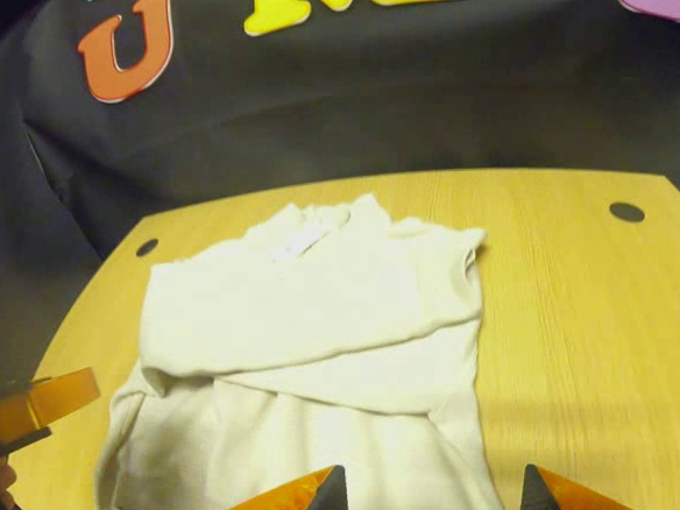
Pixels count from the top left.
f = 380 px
Query: Find the real distance, not the image one, between the spot at pixel [225, 348] and the table at [656, 380].
Result: I'd say 0.437 m.
Query: How far apart are the spot at pixel [203, 167] and the spot at pixel [162, 394] in real space, point to point?
Result: Roughly 0.543 m.
Query: Seen from the camera, which is farther off, the spot at pixel [148, 340] or the spot at pixel [558, 460]?
Result: It's the spot at pixel [148, 340].
